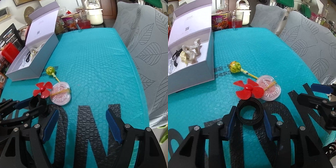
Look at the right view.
> Please tell me the depth of the open white box located at (184, 72) as seen from the camera.
about 0.110 m
> Find the distance between the point at (273, 87) and the camera.
about 0.157 m
> How much distance separates the camera from the point at (229, 76)?
about 0.172 m
> the round pink blush compact located at (269, 89) further than 0.08 m from cam
yes
